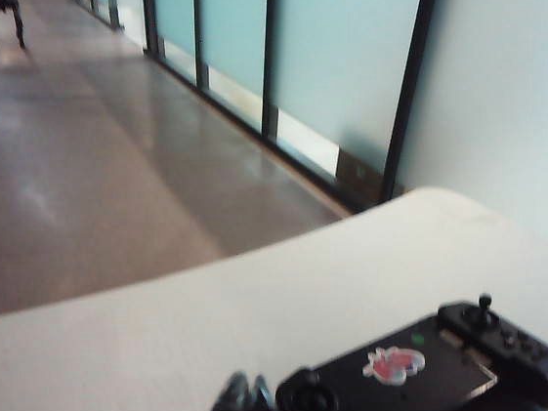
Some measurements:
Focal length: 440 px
[request] If you stretched a string from pixel [125, 68] straight to pixel [182, 401], how long would it be? Tell me briefly.
[reply] Around 3.10 m.
[request] What distance separates pixel [25, 162] from pixel [461, 299]? Tell me briefly.
[reply] The distance is about 1.92 m.
[request] Say the depth of pixel [182, 401]. Tell me briefly.
[reply] Somewhere near 0.31 m.
[request] Give me the depth of pixel [371, 178]. Tell me briefly.
[reply] Pixel [371, 178] sits about 1.69 m away.
